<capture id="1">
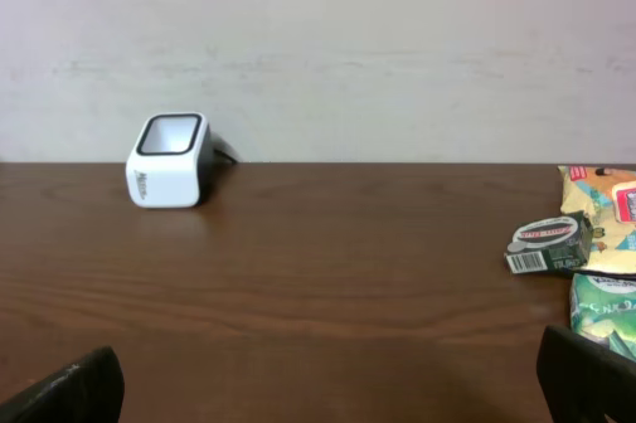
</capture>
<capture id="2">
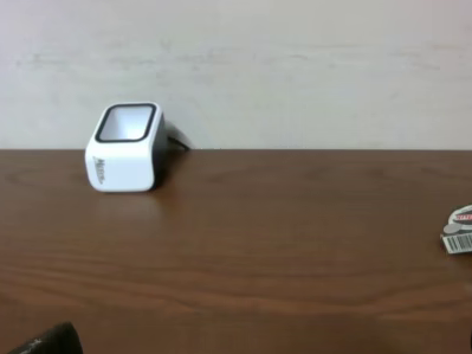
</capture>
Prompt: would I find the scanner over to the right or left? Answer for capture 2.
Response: left

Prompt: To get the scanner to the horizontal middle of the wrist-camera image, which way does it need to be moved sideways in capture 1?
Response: right

